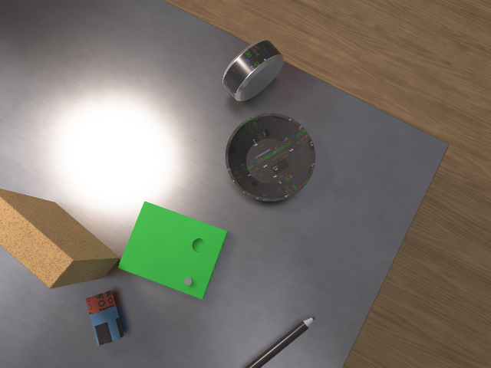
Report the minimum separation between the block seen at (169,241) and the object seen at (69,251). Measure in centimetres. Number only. 0.7
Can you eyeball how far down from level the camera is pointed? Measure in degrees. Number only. 81
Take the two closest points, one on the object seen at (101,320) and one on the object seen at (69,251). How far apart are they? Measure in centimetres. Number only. 1.9
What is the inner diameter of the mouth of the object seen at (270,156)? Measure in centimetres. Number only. 11.2
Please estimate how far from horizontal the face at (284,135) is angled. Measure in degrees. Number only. 48
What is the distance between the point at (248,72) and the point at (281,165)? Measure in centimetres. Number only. 13.7
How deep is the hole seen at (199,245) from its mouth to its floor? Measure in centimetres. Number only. 0.7
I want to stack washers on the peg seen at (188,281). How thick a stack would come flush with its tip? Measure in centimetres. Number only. 0.6
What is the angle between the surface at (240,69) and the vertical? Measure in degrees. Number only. 59
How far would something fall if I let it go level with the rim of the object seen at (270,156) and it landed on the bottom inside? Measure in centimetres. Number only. 2.8
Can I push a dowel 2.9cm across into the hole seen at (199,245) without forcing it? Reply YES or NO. NO
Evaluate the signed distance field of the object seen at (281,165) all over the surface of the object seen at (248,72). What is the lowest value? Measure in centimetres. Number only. 2.8
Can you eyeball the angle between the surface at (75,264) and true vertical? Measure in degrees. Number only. 1
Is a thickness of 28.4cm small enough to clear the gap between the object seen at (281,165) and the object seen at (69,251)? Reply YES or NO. NO
